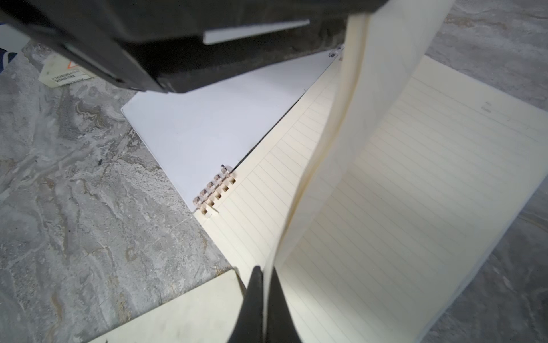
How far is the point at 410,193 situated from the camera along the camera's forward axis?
16.0cm

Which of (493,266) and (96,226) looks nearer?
(493,266)

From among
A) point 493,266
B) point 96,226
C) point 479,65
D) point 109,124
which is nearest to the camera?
point 493,266

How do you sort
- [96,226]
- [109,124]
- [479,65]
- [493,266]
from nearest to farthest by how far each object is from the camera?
[493,266], [479,65], [96,226], [109,124]

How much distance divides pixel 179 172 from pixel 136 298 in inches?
4.56

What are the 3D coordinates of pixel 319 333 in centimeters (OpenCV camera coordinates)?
(3.9, 11.4, 14.2)

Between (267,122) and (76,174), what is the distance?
0.809ft

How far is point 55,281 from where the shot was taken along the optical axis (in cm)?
20.3

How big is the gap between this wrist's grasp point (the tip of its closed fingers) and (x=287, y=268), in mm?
72

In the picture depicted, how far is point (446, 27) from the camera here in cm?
19.6

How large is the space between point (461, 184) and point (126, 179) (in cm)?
32.5

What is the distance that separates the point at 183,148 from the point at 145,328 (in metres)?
0.159

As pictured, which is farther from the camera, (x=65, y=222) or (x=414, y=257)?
(x=65, y=222)

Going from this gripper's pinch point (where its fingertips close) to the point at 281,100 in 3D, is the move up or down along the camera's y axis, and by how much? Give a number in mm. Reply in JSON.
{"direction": "up", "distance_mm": 119}

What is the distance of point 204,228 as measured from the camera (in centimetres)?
18.4

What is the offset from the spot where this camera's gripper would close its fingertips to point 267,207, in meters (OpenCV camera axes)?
(0.001, -0.017, 0.082)

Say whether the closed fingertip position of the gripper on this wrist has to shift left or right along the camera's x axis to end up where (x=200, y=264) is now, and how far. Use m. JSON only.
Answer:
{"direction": "left", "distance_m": 0.061}

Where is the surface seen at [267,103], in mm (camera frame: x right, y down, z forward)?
(2, -66, 210)

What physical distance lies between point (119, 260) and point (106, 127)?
0.160 meters

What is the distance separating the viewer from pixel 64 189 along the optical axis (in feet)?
0.772

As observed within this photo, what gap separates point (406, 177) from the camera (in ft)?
0.540

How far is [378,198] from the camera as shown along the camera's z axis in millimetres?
161

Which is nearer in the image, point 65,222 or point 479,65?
point 479,65

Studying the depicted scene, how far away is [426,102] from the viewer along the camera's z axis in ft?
0.576

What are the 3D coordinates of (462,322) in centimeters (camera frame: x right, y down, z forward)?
(13.3, 9.7, 13.0)

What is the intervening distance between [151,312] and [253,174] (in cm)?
14.6

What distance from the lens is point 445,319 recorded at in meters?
0.131
